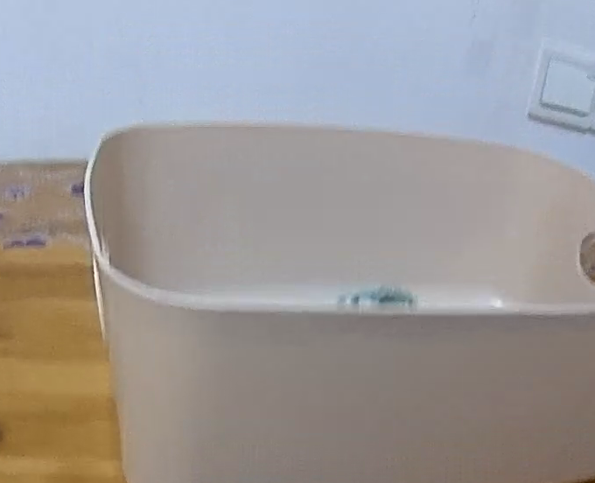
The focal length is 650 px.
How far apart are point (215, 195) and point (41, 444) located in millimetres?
169

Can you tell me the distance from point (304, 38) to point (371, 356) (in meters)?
0.49

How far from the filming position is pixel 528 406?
22.8 centimetres

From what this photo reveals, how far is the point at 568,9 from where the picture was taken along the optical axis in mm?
656

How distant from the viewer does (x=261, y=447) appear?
21.0 cm

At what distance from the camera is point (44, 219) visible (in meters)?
0.50

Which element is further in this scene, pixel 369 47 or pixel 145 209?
pixel 369 47

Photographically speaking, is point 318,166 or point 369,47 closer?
point 318,166

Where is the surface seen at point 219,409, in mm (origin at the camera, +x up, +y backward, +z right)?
(-53, -199, -24)

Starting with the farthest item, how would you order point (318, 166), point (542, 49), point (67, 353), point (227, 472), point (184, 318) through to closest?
point (542, 49) > point (318, 166) > point (67, 353) > point (227, 472) > point (184, 318)

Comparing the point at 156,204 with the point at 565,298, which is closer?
the point at 156,204

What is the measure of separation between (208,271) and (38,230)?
17.7cm

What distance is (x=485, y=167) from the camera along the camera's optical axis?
0.41m

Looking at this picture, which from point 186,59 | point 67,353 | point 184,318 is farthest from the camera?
point 186,59

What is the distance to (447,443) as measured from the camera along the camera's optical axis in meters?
0.23

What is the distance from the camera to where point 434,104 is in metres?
0.68

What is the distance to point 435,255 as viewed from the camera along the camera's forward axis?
1.408 feet

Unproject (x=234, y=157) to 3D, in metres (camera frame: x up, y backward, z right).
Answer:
(0.048, -0.369, -0.035)

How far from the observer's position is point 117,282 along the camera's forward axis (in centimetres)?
18.6

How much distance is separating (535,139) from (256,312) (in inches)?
24.64

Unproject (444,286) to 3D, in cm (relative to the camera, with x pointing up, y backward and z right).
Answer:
(-2.9, -43.9, 10.0)

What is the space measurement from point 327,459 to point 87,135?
502 mm

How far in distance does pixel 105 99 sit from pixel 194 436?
48.8 cm
